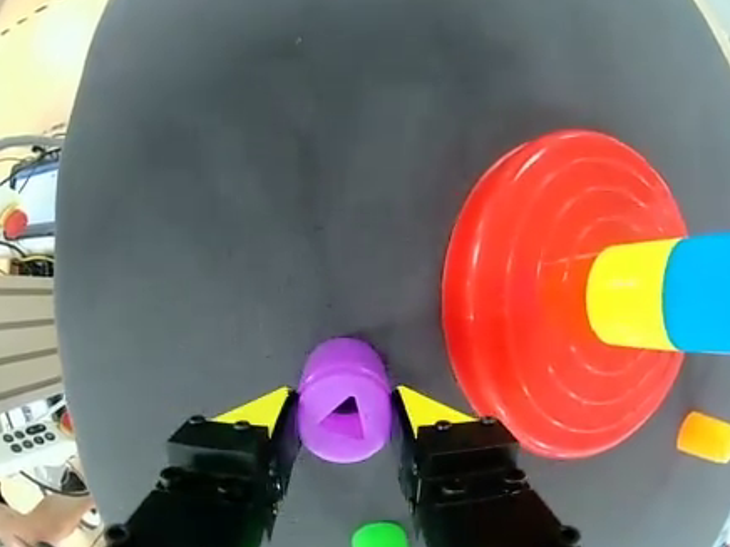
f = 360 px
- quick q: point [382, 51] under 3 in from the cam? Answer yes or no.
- No
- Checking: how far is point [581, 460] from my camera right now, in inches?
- It's roughly 6.1 in from the lens.
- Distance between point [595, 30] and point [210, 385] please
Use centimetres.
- About 32.3 cm.
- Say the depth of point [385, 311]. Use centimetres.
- About 15.2 cm.
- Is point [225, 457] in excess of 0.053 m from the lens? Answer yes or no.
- Yes
